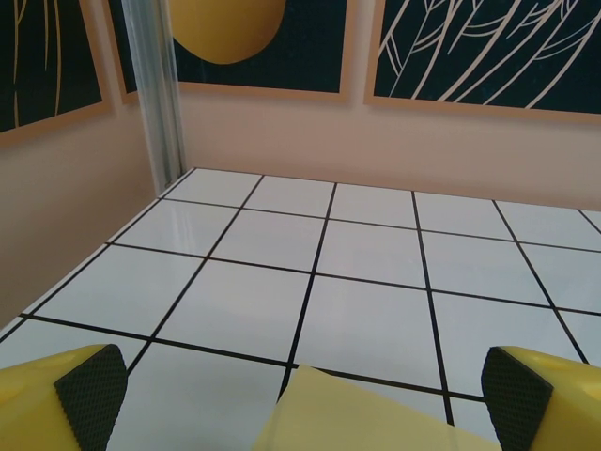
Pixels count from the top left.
Q1. Please tell me the depth of the spot at pixel x=38, y=23 as seen from the camera. Roughly is fine.
A1. 32 centimetres

Q2. what depth is the spot at pixel x=120, y=288 at
Roughly is fine.
A2. 31 centimetres

Q3. What's the camera depth reading for the spot at pixel x=356, y=326? Roughly is fine.
A3. 28 centimetres

Q4. what is distance between the side wall at pixel x=56, y=188 and the spot at pixel x=38, y=23
Roughly is fine.
A4. 14 centimetres

